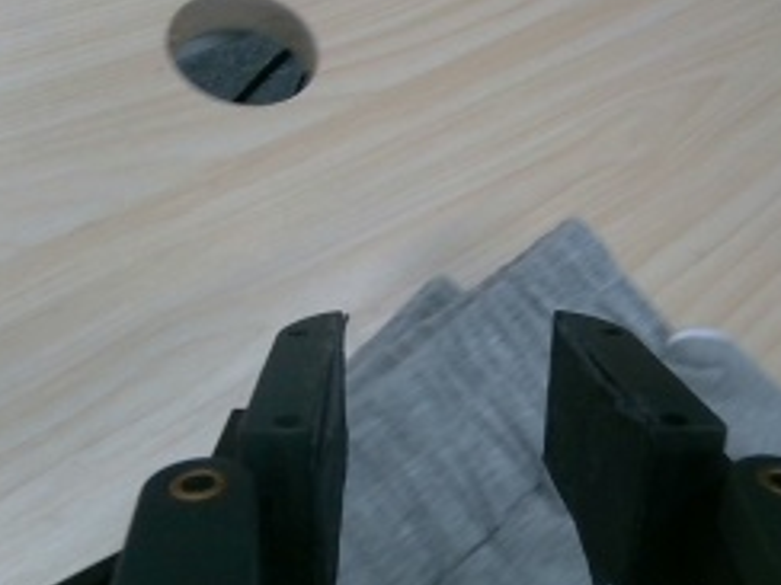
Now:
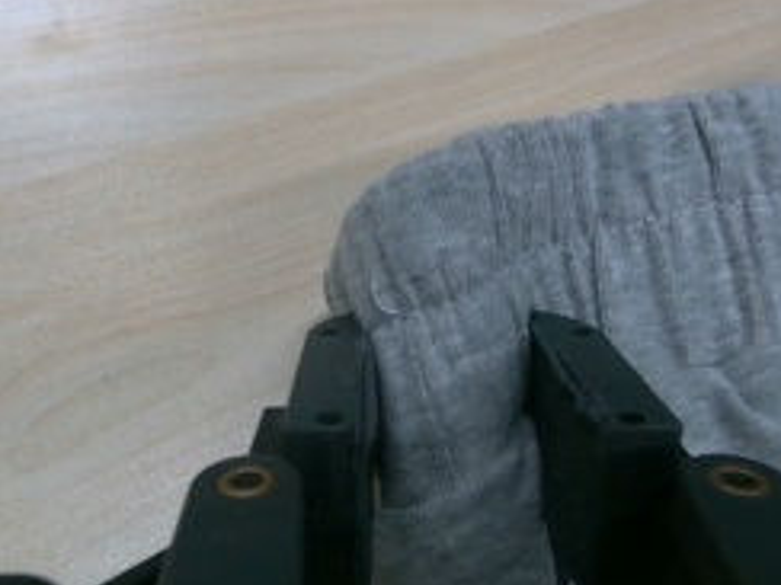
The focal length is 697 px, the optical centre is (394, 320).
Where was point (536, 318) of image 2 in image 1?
moved
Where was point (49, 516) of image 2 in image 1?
out of view
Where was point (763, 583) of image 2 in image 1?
on the gripper
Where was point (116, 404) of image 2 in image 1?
out of view
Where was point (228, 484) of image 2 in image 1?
on the gripper
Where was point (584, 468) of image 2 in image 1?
on the gripper
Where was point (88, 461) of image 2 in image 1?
out of view
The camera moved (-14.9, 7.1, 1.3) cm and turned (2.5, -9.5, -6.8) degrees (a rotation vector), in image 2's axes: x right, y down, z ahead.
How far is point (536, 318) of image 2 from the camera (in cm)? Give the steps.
Match in image 1: it moved, so can't triangulate
Estimated depth ≈ 10.9 cm
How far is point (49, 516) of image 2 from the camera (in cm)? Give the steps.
Match in image 1: out of view, so can't triangulate
Estimated depth ≈ 11.4 cm
